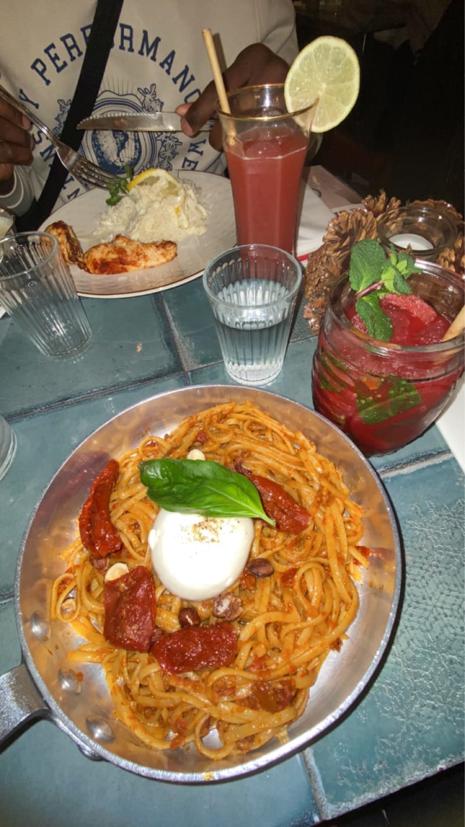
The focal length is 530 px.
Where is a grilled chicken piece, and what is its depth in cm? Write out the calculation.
Position in the image: (110, 252)
Edges: (45, 231), (171, 260)
Span in the image = √((171 − 45)² + (260 − 231)²) = 129 px
Actual span ≈ 11.7 cm
Depth = focal length × actual span ÷ span in the image = 530 × 11.7 ÷ 129 = 48.1 cm
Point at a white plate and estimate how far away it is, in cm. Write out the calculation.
Position in the image: (186, 248)
Edges: (70, 268), (233, 221)
Span in the image = √((233 − 70)² + (268 − 221)²) = 170 px
Actual span ≈ 16.2 cm
Depth = focal length × actual span ÷ span in the image = 530 × 16.2 ÷ 170 = 50.5 cm
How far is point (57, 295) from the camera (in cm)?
42.6
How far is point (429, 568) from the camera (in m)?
0.324
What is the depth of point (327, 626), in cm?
29.8
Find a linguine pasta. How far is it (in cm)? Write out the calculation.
Position in the image: (267, 603)
Edges: (172, 747), (286, 429)
Span in the image = √((286 − 172)² + (747 − 429)²) = 338 px
Actual span ≈ 19.5 cm
Depth = focal length × actual span ÷ span in the image = 530 × 19.5 ÷ 338 = 30.6 cm
